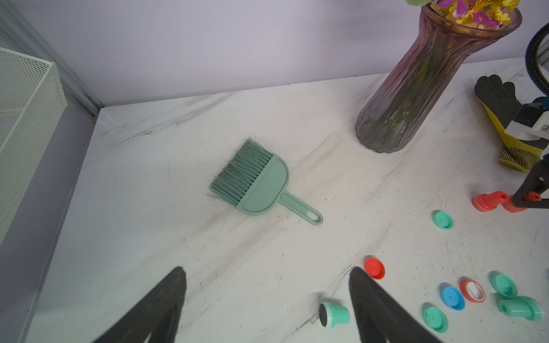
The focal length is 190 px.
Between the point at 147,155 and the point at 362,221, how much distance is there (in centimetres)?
41.7

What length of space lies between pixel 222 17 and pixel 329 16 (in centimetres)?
21.3

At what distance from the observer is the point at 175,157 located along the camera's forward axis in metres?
0.38

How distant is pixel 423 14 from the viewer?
0.22 metres

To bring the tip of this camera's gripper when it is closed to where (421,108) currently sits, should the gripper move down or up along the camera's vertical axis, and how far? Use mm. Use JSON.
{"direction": "up", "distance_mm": 138}

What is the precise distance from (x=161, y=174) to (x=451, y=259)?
500 mm

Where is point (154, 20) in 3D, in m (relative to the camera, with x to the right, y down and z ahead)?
(-0.208, -0.251, 0.347)

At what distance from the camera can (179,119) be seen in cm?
42.4

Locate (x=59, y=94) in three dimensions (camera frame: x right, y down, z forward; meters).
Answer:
(-0.264, -0.088, 0.240)

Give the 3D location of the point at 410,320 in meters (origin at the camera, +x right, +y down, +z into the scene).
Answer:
(0.046, 0.047, 0.063)

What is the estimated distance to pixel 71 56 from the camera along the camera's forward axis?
0.37m

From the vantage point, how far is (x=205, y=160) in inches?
14.79

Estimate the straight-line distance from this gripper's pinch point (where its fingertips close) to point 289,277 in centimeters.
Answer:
21.5

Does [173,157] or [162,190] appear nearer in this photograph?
[162,190]

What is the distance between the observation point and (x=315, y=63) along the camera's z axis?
465mm

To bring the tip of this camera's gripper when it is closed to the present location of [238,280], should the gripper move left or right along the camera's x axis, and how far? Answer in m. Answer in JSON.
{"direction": "left", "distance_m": 0.047}

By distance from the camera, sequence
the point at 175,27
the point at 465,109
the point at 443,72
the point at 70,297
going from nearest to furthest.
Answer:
the point at 443,72 < the point at 70,297 < the point at 175,27 < the point at 465,109

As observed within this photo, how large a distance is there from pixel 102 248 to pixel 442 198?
22.59 inches

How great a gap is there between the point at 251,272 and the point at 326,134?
0.28m

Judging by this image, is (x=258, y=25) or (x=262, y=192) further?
(x=258, y=25)

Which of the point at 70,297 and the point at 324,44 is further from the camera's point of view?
the point at 324,44

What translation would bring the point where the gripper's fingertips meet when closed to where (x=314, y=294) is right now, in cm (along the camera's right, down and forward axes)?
(6.3, 11.6, 17.8)

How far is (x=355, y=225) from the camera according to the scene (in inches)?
12.50

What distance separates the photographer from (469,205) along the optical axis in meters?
0.33

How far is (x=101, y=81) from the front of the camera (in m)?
0.42

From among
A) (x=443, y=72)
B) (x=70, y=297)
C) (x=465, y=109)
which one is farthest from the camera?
(x=465, y=109)

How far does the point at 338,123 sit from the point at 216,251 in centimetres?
33.5
